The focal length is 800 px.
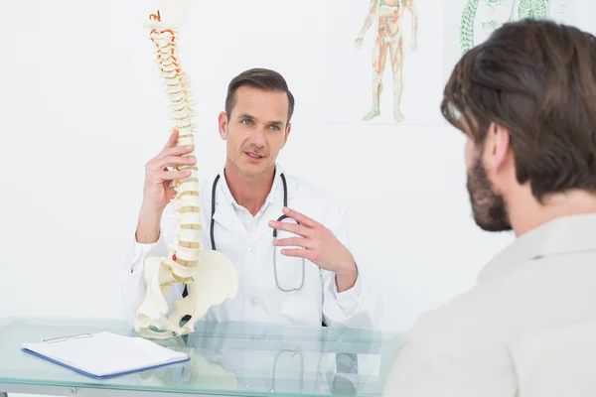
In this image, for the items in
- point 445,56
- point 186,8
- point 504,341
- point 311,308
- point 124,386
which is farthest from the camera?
point 445,56

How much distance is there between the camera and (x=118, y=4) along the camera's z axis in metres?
4.01

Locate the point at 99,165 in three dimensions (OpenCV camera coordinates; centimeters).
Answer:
(-101, -17, 407)

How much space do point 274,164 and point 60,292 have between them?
1816 mm

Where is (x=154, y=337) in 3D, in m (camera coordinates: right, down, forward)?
(-0.38, 0.36, 2.09)

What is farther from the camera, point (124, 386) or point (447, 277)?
point (447, 277)

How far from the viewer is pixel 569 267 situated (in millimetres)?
1022

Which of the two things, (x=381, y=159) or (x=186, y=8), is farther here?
(x=381, y=159)

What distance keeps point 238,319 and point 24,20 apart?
89.8 inches

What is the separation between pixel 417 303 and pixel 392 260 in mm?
248

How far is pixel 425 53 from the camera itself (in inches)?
154

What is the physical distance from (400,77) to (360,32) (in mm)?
298

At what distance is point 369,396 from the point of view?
62.9 inches

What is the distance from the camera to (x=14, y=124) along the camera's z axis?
4137 millimetres

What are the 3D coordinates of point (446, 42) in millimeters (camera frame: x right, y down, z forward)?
(723, -762, 3898)

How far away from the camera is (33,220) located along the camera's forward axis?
4156mm

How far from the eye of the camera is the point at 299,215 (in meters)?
2.26

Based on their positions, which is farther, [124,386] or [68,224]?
[68,224]

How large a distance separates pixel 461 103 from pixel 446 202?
2.76 m

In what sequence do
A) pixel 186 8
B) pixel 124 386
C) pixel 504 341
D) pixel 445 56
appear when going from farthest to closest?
pixel 445 56 → pixel 186 8 → pixel 124 386 → pixel 504 341

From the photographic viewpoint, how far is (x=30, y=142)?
4.14 metres

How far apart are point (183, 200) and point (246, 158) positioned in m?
0.52

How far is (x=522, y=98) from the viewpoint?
113cm
